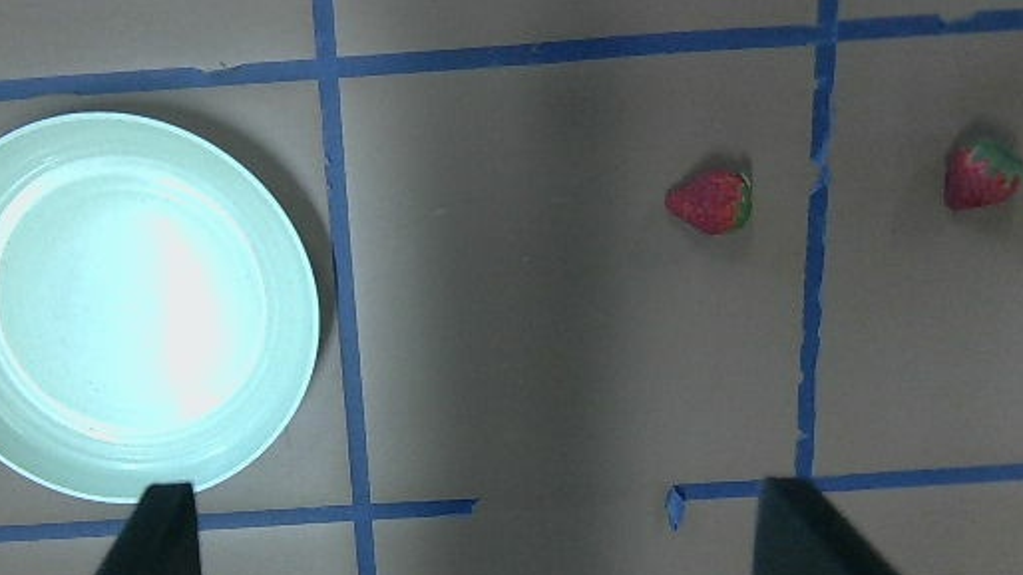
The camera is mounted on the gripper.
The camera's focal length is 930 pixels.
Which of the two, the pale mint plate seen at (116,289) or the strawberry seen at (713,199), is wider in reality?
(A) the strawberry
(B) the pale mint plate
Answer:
(B)
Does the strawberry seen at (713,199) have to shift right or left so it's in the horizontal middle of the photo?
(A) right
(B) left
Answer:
(B)
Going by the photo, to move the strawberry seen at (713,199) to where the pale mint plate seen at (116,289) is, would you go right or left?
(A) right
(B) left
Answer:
(B)
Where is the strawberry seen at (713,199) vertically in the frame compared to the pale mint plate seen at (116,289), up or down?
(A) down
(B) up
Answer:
(B)
